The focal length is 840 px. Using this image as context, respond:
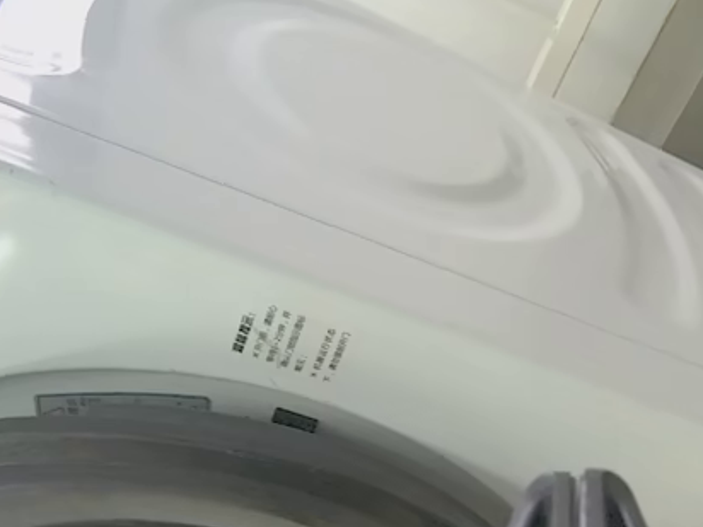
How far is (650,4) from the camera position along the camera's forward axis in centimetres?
130.3

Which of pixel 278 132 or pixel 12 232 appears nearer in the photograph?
pixel 12 232

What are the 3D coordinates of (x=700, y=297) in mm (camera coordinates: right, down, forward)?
(242, 20, 564)

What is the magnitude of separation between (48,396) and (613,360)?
0.28 meters

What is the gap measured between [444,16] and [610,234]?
83.7 cm

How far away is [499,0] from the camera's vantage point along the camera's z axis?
1339mm

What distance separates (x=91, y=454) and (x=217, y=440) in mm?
54

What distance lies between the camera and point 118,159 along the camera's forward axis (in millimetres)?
436

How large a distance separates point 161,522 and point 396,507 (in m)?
0.12

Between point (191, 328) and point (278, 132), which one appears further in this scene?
point (278, 132)

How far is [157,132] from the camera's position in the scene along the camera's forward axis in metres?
0.48

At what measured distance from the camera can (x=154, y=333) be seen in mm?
411

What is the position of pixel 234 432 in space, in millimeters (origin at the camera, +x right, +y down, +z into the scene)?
(-56, 81, 415)

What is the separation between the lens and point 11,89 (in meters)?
0.45

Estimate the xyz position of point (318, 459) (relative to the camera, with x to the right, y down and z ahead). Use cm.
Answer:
(-1.8, 9.4, 40.8)

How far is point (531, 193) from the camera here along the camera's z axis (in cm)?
61.0

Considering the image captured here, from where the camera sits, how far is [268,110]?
557 millimetres

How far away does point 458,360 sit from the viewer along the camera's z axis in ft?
1.31

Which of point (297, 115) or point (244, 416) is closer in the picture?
point (244, 416)

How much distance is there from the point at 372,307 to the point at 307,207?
8.3cm

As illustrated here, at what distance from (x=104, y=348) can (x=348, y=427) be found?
115 mm
